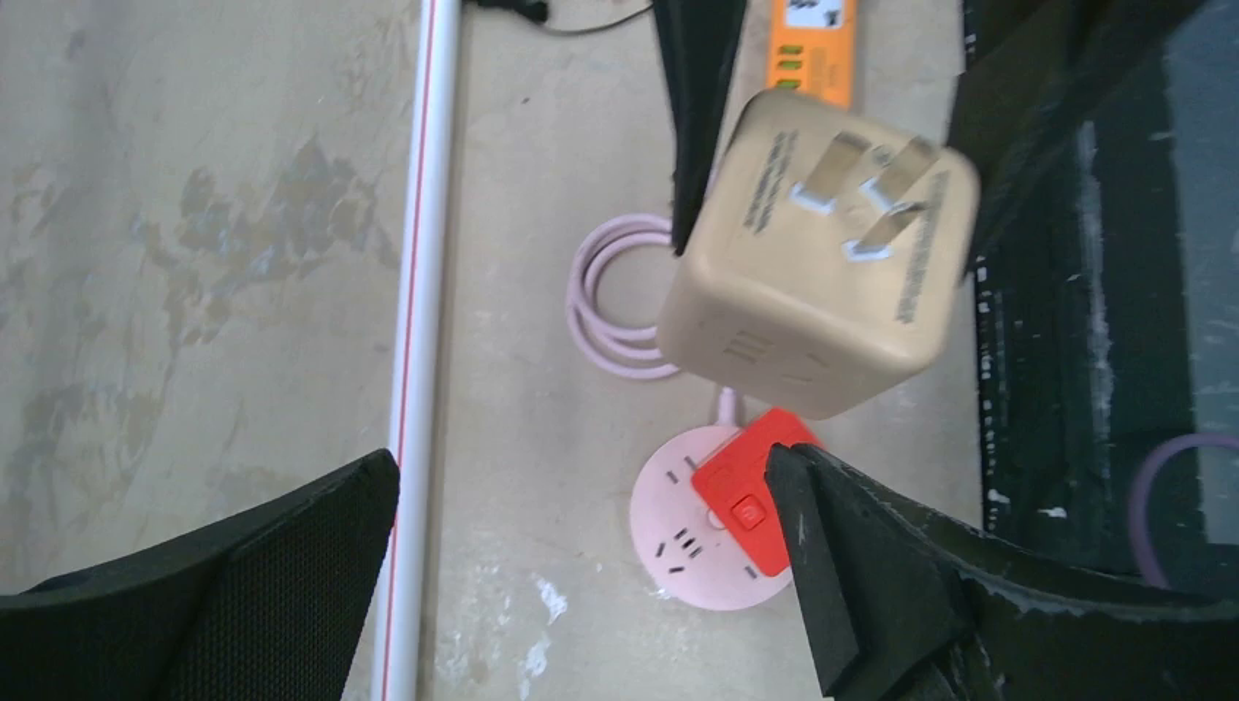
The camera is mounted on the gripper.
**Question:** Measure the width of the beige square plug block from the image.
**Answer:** That'd be about 56 millimetres.

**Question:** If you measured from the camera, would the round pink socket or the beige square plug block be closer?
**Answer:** The beige square plug block is the nearer one.

